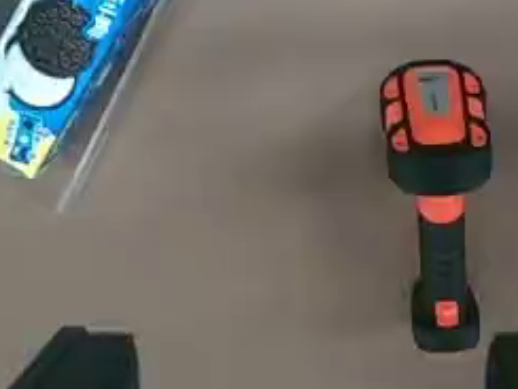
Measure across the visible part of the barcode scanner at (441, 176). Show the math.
Physical span ≈ 20.1 cm
Opposite edges: (427, 62), (463, 349)
Span in the image = √((463 - 427)² + (349 - 62)²) = 289 px
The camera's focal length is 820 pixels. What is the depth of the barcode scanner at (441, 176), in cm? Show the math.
Depth = focal length · physical span / span in the image = 820 · 20.1 / 289 = 57.0 cm
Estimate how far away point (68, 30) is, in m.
0.502
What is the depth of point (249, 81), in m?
0.599
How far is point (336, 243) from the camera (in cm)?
63.0
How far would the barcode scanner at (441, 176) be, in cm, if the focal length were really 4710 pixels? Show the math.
Depth = focal length · physical span / span in the image = 4710 · 20.1 / 289 = 327.6 cm
